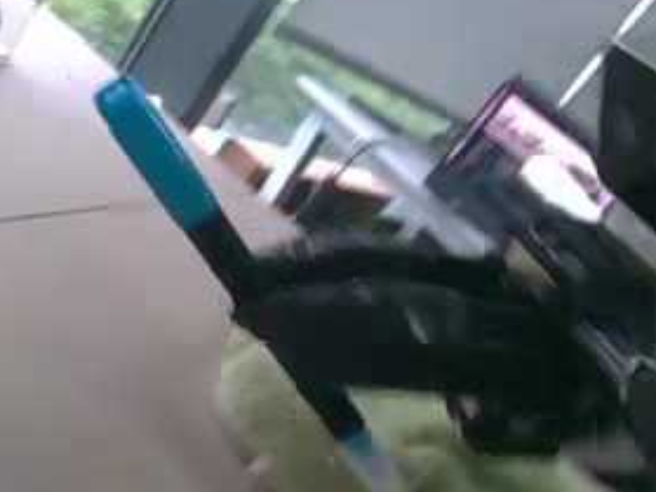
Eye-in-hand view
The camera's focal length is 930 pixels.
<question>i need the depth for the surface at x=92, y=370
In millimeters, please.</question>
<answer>345 mm.</answer>
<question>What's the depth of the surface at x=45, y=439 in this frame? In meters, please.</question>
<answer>0.291 m.</answer>
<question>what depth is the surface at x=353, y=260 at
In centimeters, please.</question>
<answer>26.1 cm.</answer>
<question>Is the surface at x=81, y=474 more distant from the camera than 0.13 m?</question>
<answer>Yep.</answer>
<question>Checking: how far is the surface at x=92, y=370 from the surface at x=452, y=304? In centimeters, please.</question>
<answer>15.6 cm.</answer>
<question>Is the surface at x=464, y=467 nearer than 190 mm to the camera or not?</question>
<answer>Nope.</answer>
